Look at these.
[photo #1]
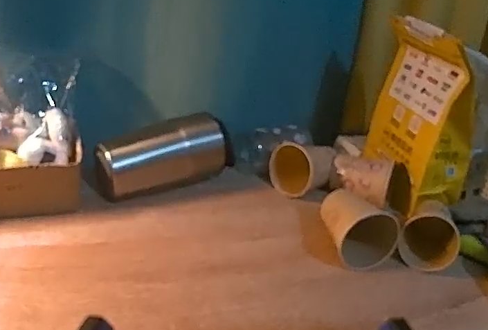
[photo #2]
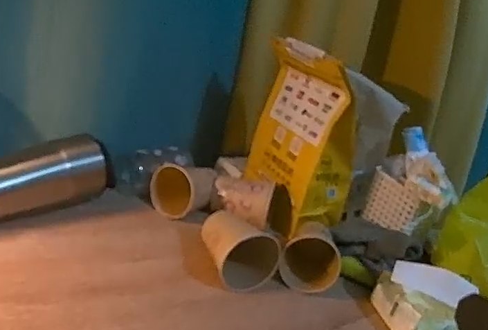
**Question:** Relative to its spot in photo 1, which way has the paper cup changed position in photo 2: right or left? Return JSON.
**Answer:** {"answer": "left"}

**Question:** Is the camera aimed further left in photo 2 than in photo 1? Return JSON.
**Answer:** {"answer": "no"}

